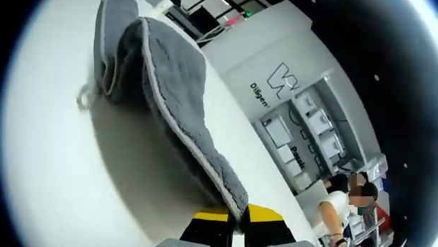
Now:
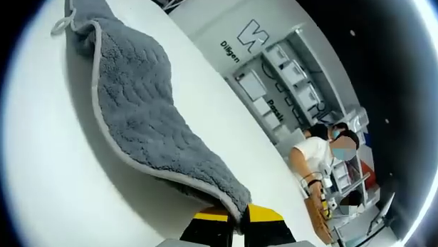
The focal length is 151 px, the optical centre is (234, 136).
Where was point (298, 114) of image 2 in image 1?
[319, 162]
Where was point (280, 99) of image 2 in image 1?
[303, 146]
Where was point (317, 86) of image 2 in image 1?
[341, 135]
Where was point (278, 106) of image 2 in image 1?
[300, 153]
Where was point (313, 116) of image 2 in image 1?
[334, 164]
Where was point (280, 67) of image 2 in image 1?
[307, 115]
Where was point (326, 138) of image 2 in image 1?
[346, 189]
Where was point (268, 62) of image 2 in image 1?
[295, 109]
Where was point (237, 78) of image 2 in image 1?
[264, 123]
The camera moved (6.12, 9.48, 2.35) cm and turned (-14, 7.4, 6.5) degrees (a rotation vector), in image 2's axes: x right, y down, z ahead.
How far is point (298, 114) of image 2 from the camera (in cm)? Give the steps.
Same point in image 1: (319, 162)
Lens distortion: too large to triangulate
Depth by eye ≈ 250.9 cm
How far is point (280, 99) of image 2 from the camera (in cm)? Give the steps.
Same point in image 1: (303, 146)
Lens distortion: too large to triangulate
Depth by eye ≈ 245.2 cm
